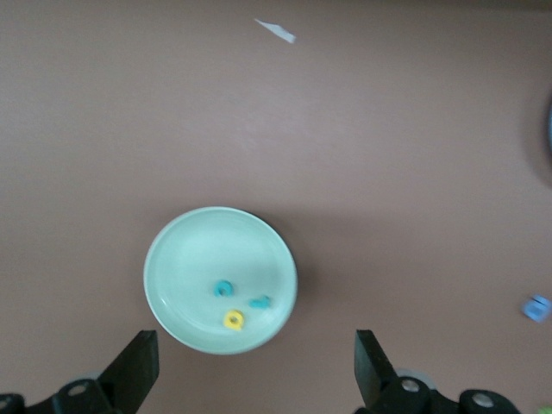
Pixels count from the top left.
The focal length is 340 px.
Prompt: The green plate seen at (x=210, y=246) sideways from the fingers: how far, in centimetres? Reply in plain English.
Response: Relative to the jaws, the side-to-side position of the green plate seen at (x=210, y=246) is 8.2 cm to the left.

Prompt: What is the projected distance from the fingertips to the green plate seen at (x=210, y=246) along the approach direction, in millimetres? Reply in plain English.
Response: In the pointing direction, the distance still to close between the jaws and the green plate seen at (x=210, y=246) is 285 mm.

